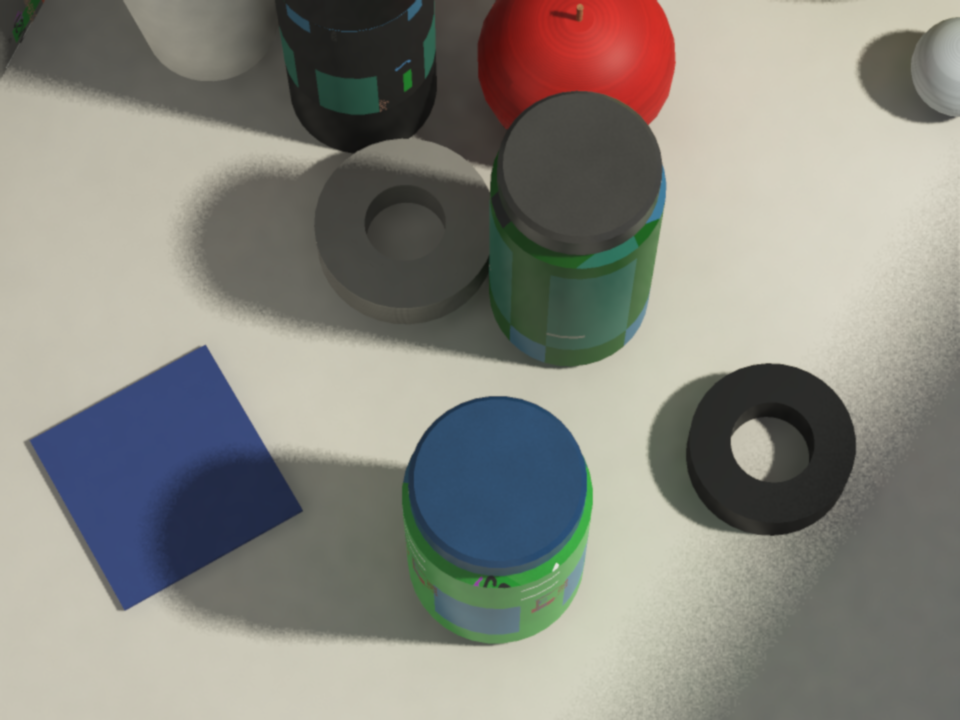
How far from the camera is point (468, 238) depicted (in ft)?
3.569

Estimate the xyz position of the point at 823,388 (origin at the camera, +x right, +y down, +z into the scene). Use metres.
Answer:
(0.132, 0.011, 1.068)

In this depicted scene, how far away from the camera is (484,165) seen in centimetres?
111.8

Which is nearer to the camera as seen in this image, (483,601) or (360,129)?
(483,601)

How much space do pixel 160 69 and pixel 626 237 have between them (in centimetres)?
25.2

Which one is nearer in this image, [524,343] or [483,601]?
[483,601]

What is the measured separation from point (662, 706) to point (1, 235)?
322 mm

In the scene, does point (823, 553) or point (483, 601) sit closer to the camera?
point (483, 601)

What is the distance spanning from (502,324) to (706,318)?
8.2 centimetres

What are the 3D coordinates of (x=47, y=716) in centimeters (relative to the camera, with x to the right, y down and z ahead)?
(-16.3, 13.4, 104.7)

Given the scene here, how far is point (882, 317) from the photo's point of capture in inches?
43.21

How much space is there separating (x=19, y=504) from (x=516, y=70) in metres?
0.254

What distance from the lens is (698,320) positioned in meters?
1.097

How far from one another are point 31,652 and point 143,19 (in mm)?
247

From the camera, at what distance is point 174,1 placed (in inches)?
40.76

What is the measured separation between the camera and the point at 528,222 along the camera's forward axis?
38.05 inches

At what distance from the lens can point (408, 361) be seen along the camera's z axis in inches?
42.98

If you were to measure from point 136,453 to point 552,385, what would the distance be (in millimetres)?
164

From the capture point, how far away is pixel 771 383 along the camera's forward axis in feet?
3.506

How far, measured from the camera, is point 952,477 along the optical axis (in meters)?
1.077

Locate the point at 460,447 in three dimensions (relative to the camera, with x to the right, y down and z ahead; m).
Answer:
(-0.007, 0.030, 0.963)
